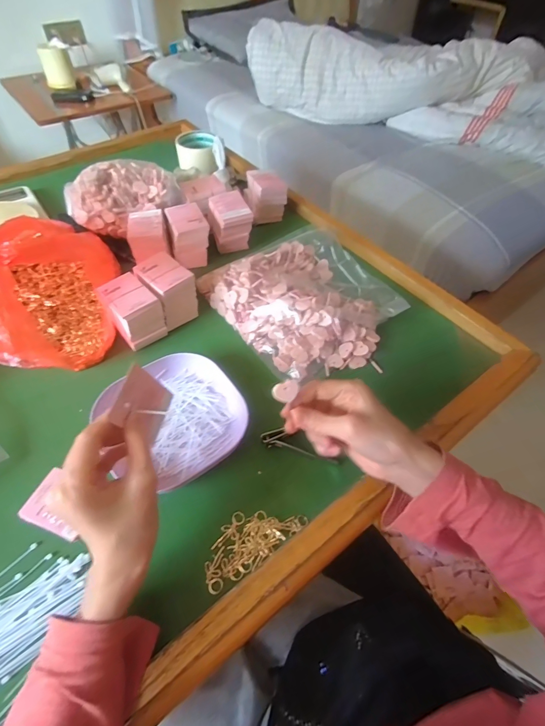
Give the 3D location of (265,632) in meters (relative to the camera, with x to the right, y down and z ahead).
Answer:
(-0.008, 0.311, 0.419)

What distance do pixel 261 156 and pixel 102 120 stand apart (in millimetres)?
1078

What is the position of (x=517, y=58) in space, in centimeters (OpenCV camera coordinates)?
(73.8, -91.6, 109.5)

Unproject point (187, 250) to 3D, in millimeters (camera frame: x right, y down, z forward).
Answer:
(-125, -166, 537)

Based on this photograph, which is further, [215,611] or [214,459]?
[214,459]

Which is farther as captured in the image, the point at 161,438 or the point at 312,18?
the point at 312,18

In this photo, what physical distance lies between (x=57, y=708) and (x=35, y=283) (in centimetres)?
47.4

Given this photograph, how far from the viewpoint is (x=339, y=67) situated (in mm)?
1141

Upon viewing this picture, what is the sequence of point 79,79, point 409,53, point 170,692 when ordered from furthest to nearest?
point 79,79 > point 409,53 > point 170,692

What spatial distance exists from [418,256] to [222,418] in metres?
0.837

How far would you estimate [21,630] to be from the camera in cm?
29.0

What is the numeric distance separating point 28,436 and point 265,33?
1.372 meters

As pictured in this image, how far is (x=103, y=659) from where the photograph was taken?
0.229 metres

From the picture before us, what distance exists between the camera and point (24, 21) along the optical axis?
146.2 cm

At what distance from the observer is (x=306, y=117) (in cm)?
126.2

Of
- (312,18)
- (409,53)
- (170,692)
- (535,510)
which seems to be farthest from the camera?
(312,18)

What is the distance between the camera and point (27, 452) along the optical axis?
38.3 centimetres

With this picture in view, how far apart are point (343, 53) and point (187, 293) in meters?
1.141

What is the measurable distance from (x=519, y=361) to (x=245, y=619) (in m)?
0.408

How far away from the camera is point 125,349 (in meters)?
0.466

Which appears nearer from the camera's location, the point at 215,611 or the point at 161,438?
the point at 215,611

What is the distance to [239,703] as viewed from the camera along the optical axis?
1.228 feet

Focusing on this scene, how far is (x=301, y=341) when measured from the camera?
45.0cm
